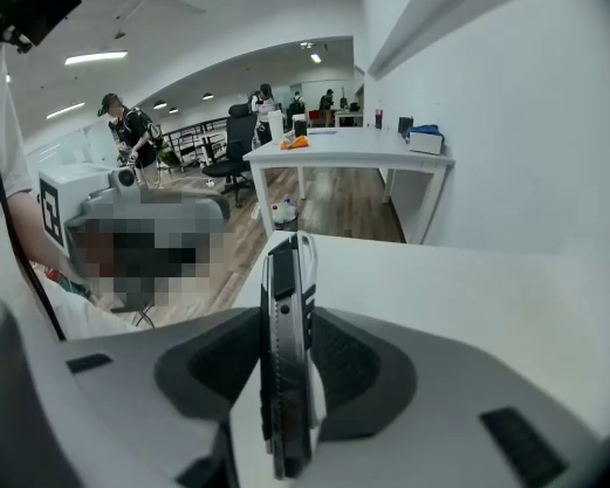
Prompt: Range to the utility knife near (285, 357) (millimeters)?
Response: 98 millimeters

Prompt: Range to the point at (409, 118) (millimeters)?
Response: 997 millimeters

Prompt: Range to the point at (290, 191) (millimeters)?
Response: 2190 millimeters

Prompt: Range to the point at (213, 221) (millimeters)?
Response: 117 millimeters

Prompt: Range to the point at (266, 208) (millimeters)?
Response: 1041 millimeters

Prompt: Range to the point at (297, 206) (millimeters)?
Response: 1899 millimeters

